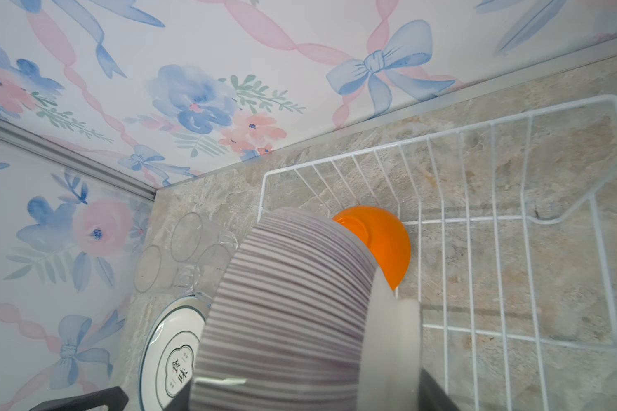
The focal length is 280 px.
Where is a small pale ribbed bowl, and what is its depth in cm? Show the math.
Pixel: (286, 322)
Edge pixels: (201, 338), (420, 349)
Size in pixels = sqrt((420 - 201)^2 + (349 - 338)^2) = 219 px
Physical size: about 6.3 cm
Depth = focal length * physical size / size in pixels = 280 * 6.3 / 219 = 8.1 cm
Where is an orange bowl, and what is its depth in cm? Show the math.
Pixel: (389, 239)
Edge pixels: (355, 206), (407, 268)
Size in pixels = sqrt((407 - 355)^2 + (268 - 206)^2) = 81 px
Physical size: about 9.0 cm
Depth = focal length * physical size / size in pixels = 280 * 9.0 / 81 = 31.1 cm
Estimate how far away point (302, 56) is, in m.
0.378
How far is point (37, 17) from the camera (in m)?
0.356
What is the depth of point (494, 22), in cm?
31.8
